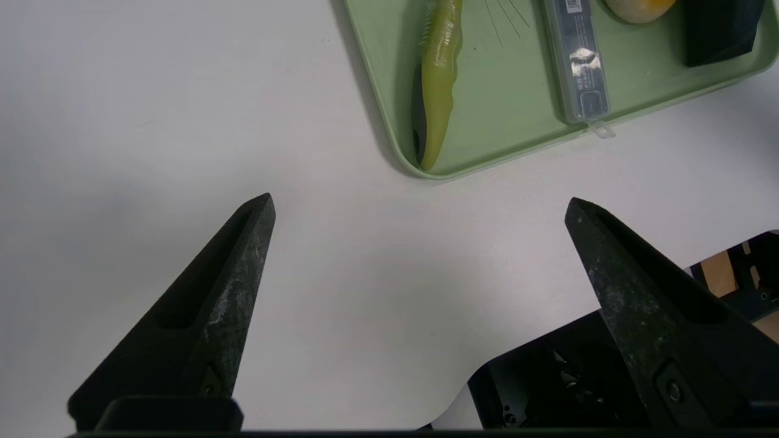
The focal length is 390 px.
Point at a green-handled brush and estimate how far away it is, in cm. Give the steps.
Pixel: (442, 31)
Edges: (414, 81), (452, 86)
Apparent span = √((452 - 414)² + (86 - 81)²) = 38 px
Physical span ≈ 2.6 cm
Distance = focal length × physical span / apparent span = 390 × 2.6 / 38 = 26.7 cm
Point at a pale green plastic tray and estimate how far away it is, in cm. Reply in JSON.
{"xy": [504, 122], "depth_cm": 30.0}
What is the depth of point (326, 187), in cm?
27.3
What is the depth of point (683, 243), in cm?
34.2
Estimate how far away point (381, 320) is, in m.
0.28
